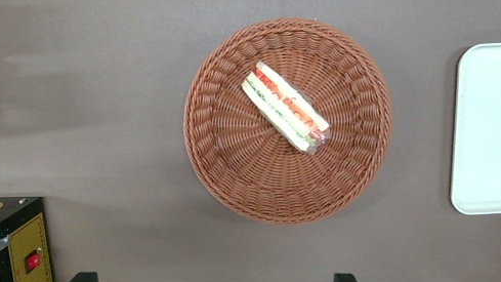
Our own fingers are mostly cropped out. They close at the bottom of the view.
Looking down the gripper's axis, the fingertips are behind the basket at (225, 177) by 437 mm.
